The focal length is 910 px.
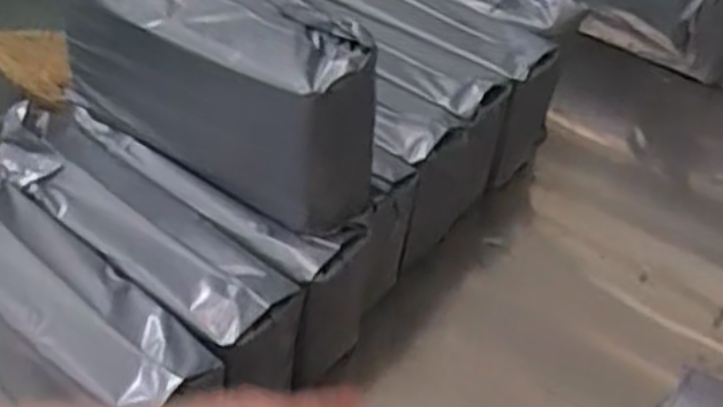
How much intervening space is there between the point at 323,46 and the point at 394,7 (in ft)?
1.059

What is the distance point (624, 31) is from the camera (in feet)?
4.047

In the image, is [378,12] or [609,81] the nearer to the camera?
[378,12]

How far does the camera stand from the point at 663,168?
1.281 metres

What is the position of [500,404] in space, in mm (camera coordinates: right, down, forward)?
(134, 196, 903)

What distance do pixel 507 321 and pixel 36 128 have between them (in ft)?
1.665

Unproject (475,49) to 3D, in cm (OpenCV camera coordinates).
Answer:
(12.0, -16.5, 98.6)

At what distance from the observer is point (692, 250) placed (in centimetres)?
103.6

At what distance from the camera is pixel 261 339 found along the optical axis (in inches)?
28.60

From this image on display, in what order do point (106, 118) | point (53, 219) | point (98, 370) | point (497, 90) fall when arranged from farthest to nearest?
point (497, 90), point (106, 118), point (53, 219), point (98, 370)

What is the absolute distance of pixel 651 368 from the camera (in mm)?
925

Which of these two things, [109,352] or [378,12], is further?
[378,12]

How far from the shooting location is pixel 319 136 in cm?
73.0

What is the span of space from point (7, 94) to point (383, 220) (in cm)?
154.3

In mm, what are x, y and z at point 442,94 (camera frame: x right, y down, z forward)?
(81, -109, 923)

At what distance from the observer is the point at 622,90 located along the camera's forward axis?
4.214 feet

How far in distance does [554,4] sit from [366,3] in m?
0.205

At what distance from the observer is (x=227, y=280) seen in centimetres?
73.4

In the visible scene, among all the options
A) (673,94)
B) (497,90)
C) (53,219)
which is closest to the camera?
(53,219)

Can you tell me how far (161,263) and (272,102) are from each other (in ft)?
0.534

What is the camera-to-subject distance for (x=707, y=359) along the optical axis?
93.0 centimetres

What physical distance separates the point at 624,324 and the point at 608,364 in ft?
0.164
